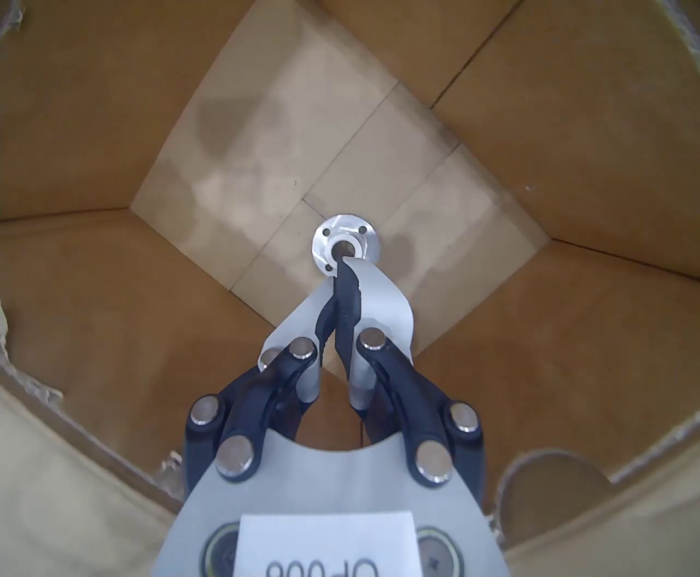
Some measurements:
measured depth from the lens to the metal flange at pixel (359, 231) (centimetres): 21.1
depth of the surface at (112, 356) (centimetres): 13.2
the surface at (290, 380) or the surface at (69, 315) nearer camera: surface at (290, 380)
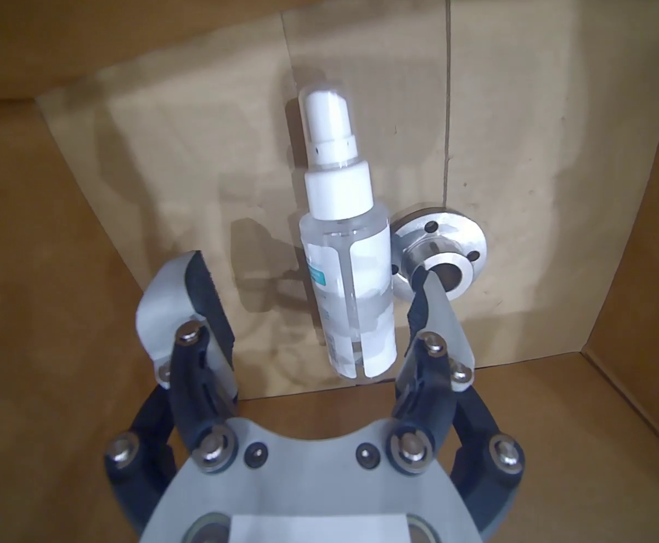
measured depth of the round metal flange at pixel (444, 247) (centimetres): 13.5
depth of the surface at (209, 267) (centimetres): 14.7
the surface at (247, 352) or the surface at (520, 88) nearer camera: surface at (520, 88)
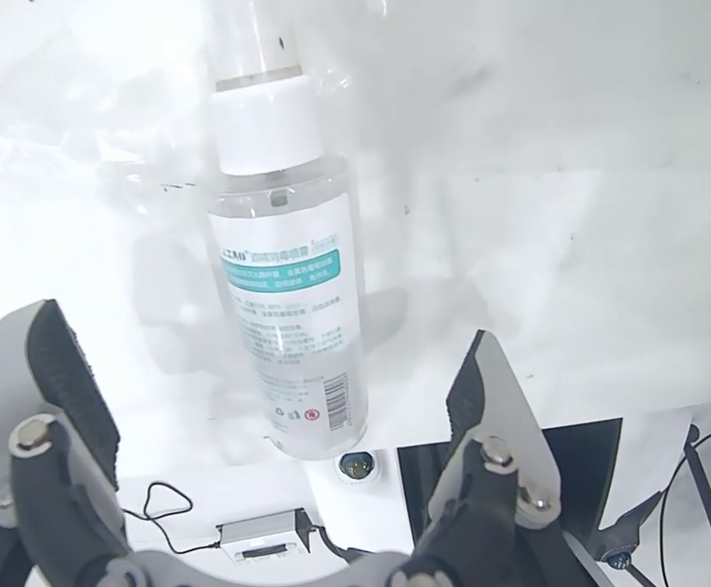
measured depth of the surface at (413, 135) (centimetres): 13.0
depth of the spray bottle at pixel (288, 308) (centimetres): 10.8
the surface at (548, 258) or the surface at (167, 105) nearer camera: surface at (167, 105)
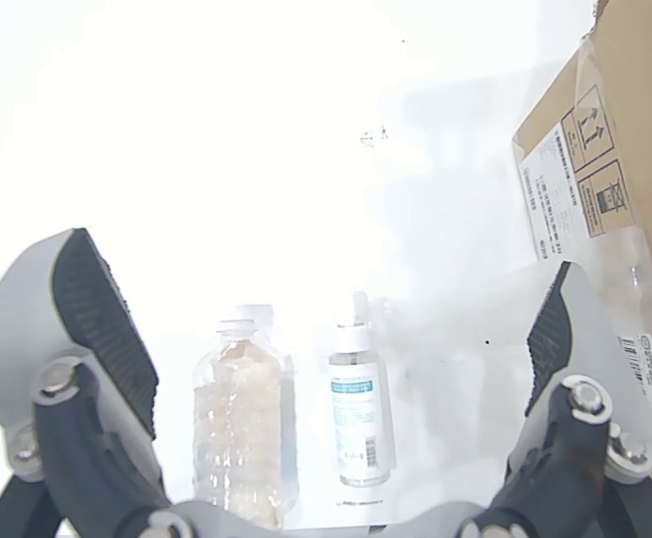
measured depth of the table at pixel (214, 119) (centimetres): 39.6
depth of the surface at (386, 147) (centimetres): 37.5
